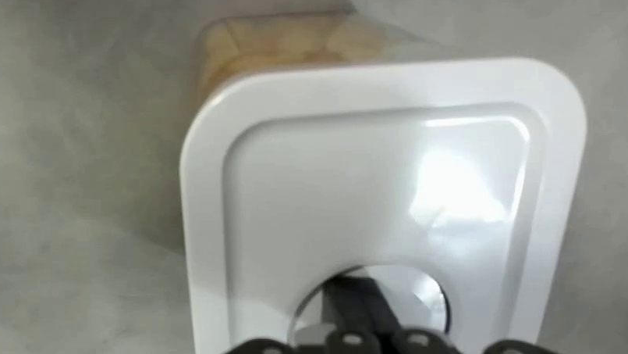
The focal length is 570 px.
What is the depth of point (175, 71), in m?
0.285
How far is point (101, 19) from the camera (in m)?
0.270
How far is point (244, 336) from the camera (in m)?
0.171
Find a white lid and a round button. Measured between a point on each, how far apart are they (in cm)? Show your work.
White lid: pixel (314, 194), depth ≈ 15.3 cm
Round button: pixel (408, 291), depth ≈ 17.0 cm
Gap across the image ≈ 4.0 cm
Depth gap = 17.0 − 15.3 = 1.7 cm
Distance = √(gap across the image² + depth gap²) = √(4.0² + 1.7²) = 4.3 cm
